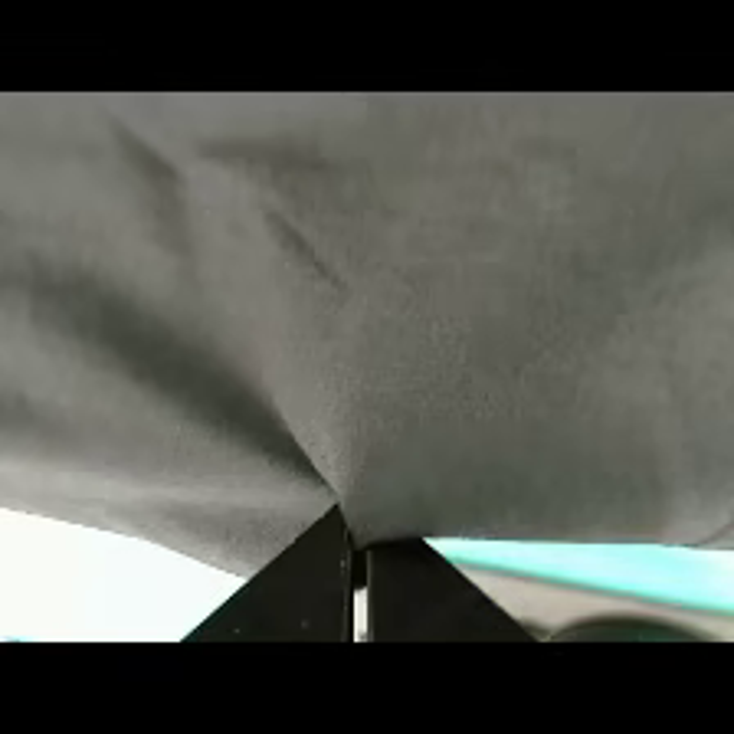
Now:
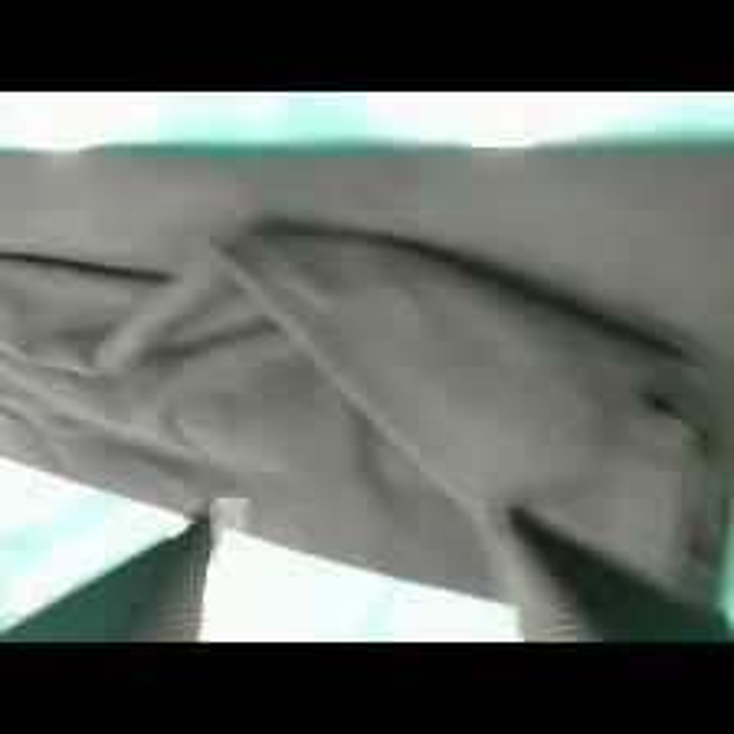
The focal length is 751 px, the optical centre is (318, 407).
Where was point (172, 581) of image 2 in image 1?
on the gripper
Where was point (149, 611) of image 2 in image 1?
on the gripper
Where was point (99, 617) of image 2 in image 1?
on the gripper
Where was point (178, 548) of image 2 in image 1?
on the gripper
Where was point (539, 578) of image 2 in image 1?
on the gripper
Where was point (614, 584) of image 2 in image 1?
on the gripper
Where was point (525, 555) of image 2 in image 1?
on the gripper
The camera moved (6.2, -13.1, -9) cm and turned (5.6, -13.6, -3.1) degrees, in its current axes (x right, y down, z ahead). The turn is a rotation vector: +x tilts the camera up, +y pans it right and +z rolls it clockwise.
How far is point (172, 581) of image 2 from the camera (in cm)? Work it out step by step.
In image 1: it moves with the camera, so can't triangulate
Depth ≈ 12.6 cm
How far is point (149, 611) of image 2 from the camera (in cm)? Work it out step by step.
In image 1: it moves with the camera, so can't triangulate
Depth ≈ 11.7 cm
